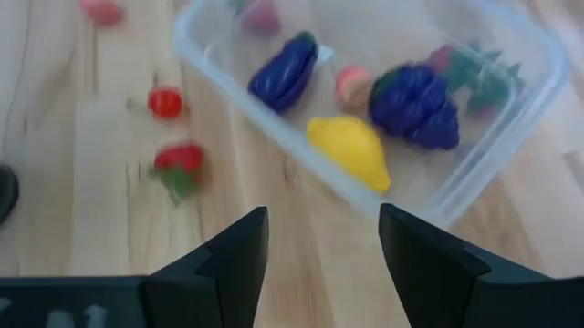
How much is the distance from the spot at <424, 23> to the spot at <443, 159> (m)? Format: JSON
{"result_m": 0.122}
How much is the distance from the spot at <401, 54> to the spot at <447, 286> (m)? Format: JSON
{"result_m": 0.217}
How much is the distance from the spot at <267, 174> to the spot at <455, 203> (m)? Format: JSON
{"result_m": 0.131}
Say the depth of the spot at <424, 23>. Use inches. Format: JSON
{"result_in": 9.7}
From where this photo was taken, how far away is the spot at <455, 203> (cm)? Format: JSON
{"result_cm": 11.8}
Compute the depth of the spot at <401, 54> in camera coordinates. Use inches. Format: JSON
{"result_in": 9.4}
